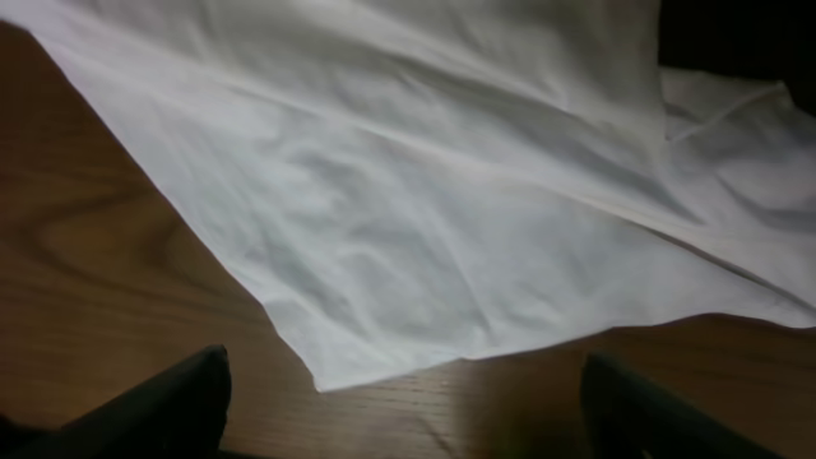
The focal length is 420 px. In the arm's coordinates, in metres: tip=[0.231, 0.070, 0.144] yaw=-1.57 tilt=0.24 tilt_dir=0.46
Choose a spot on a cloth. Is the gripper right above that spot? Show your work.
Cloth: at (472, 191)
Spot straight below the gripper: (435, 227)
Offset right in the image ≈ 0.022 m
Offset up in the image ≈ 0.023 m
Image right, in the arm's axes = (cos(yaw), sin(yaw)) = (cos(-1.57), sin(-1.57)) = (0.001, -1.000)
Image up, in the arm's axes = (-sin(yaw), cos(yaw)) = (1.000, 0.001)
Move = offset right × image right + offset up × image up = 0.022 × (0.001, -1.000) + 0.023 × (1.000, 0.001) = (0.023, -0.022) m
Target = tip + move = (0.231, 0.070) + (0.023, -0.022) = (0.254, 0.048) m
Distance to move = √(0.023² + (-0.022)²) = 0.032 m
Lined up (within 0.02 m)? 0.032 ≥ 0.02, so no
